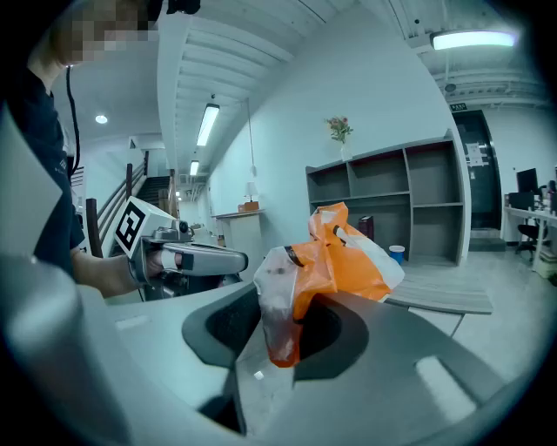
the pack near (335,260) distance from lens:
9.6 cm
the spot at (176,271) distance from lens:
12.4 cm
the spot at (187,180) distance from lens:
357.9 cm
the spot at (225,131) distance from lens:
229.2 cm
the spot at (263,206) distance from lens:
167.1 cm
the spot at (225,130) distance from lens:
226.6 cm
